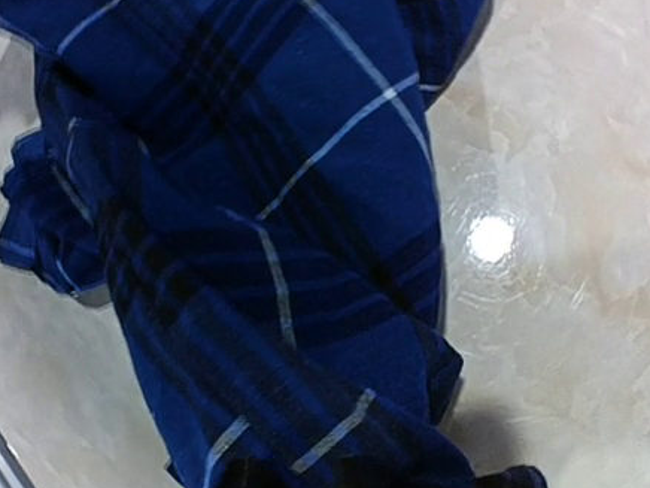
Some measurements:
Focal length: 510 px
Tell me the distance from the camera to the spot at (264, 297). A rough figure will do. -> About 14 cm
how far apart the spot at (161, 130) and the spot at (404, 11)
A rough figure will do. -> About 12 cm
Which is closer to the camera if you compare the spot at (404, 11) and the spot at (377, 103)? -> The spot at (377, 103)
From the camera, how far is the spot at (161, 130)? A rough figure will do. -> About 21 cm
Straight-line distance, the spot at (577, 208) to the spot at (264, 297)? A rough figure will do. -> About 14 cm
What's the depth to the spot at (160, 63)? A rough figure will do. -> About 20 cm
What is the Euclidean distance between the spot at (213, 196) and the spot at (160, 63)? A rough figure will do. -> About 6 cm
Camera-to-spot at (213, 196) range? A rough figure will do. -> About 20 cm
